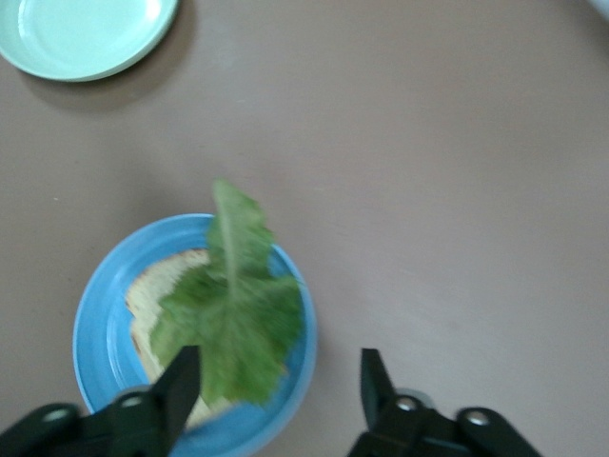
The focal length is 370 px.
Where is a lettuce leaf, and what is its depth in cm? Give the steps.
Pixel: (226, 308)
Endpoints: (182, 276), (301, 330)
Size in pixels = √((301 − 182)² + (330 − 276)²) = 131 px
Real size ≈ 10.7 cm
Distance = focal length × real size ÷ size in pixels = 370 × 10.7 ÷ 131 = 30.2 cm
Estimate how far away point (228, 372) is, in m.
0.278
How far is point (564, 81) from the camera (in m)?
0.342
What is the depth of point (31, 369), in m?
0.316
